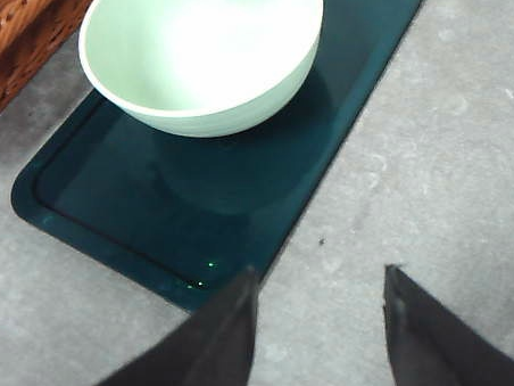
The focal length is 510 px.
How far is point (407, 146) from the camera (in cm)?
29.9
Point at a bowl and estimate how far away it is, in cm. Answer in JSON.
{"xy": [199, 39], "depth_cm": 33.3}
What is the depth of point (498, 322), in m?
0.247
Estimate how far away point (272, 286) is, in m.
0.267
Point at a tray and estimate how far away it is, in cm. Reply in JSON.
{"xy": [176, 212], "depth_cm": 28.8}
